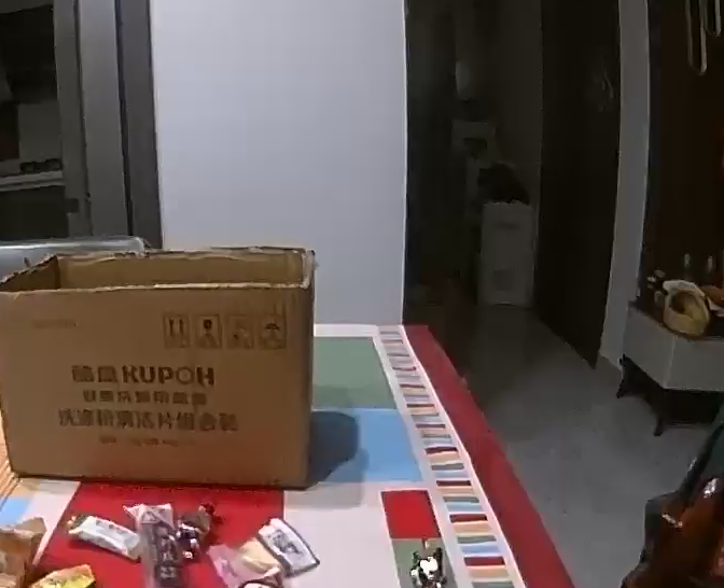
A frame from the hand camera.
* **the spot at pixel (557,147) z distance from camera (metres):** 3.4
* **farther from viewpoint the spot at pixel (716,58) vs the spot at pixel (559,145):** spot at pixel (559,145)
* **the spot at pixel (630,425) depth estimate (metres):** 2.3
